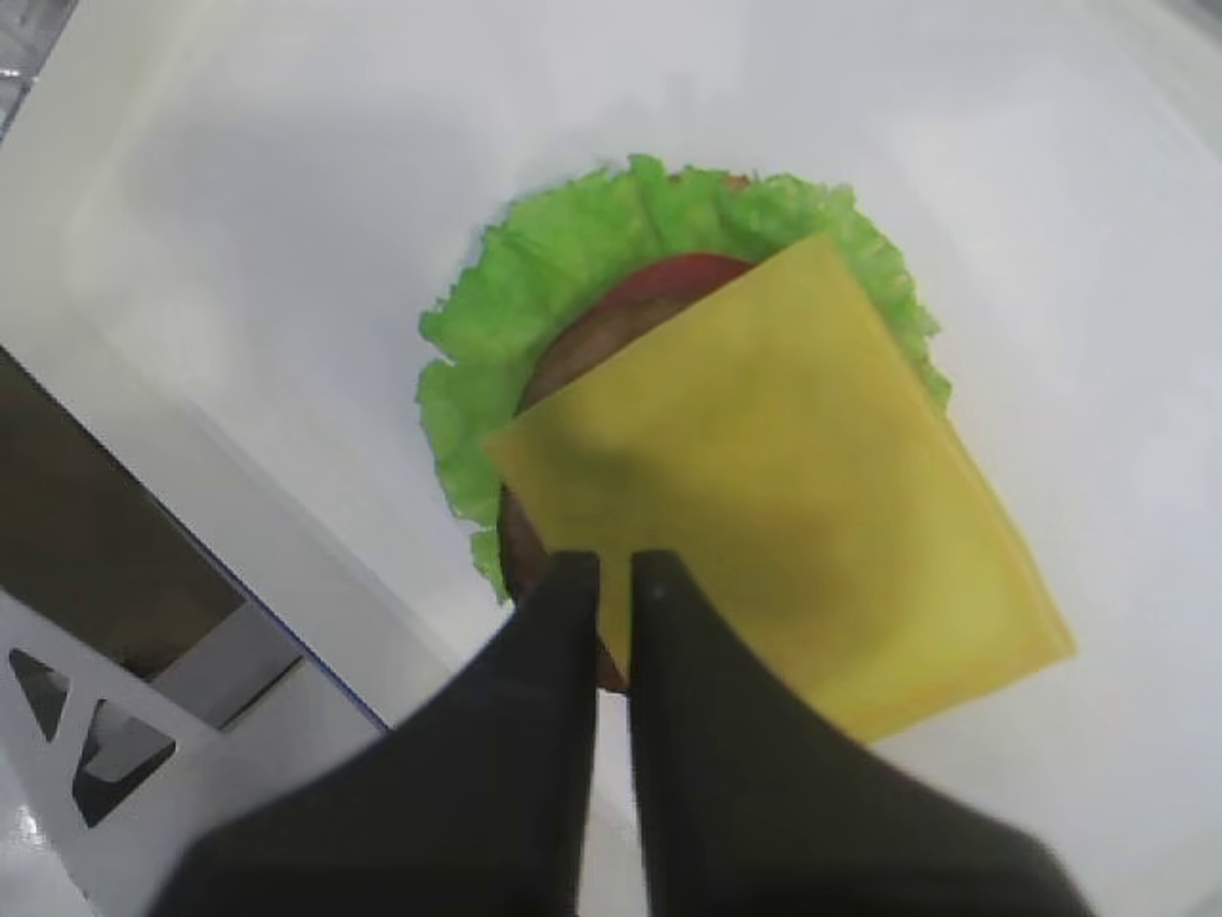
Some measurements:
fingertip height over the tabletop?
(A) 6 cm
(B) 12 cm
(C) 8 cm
B
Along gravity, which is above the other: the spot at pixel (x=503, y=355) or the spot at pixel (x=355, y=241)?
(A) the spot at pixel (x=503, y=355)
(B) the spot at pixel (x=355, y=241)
A
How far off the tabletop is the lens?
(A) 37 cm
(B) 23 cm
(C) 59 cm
B
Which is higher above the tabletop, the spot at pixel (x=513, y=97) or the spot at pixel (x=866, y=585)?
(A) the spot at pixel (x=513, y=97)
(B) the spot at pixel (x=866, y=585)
B
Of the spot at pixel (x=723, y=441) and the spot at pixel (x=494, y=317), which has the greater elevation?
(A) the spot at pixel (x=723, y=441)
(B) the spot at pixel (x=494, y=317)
A
